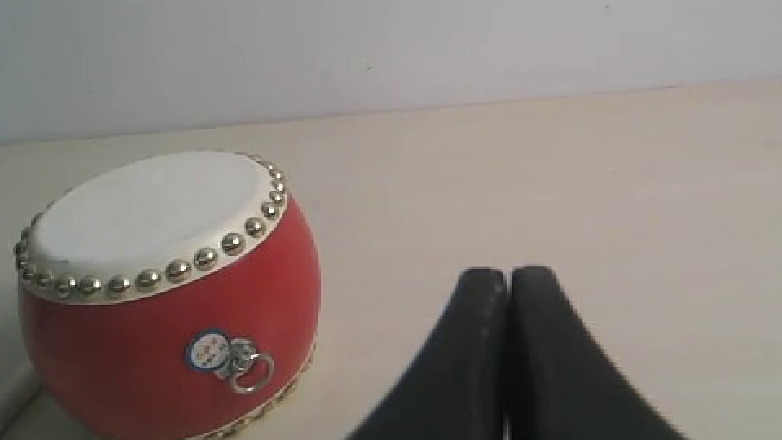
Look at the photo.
What's the lateral misalignment of the drum relative to the jaws in mm? Number only. Count right as positive.
-139
I need the approach-axis distance from the fingertips to the drum. Answer in mm. Number only.
195
